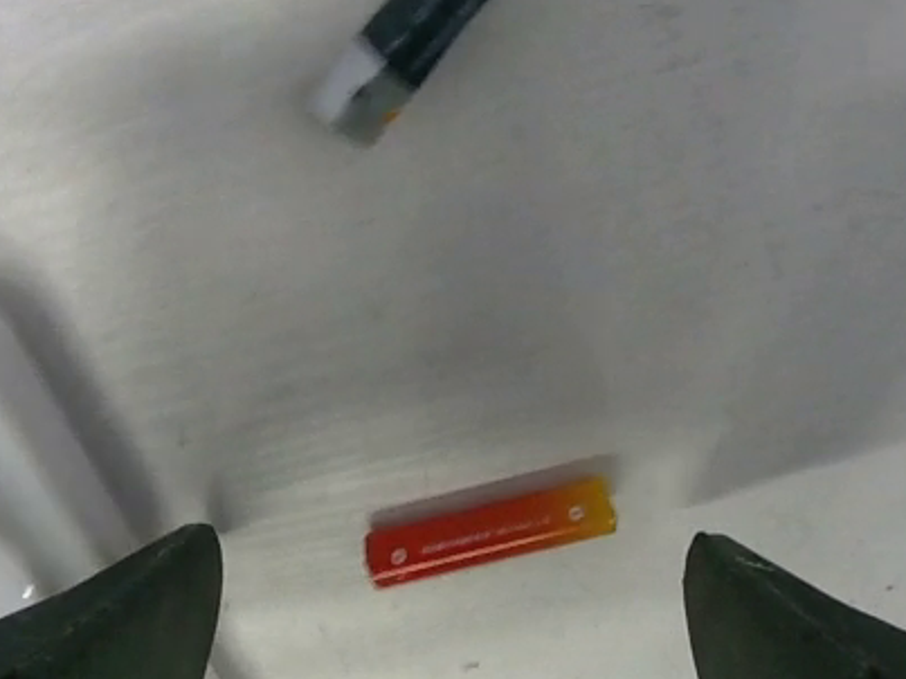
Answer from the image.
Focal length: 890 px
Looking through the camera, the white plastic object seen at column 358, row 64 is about 0.10 meters away.
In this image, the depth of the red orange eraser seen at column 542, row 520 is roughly 0.15 meters.
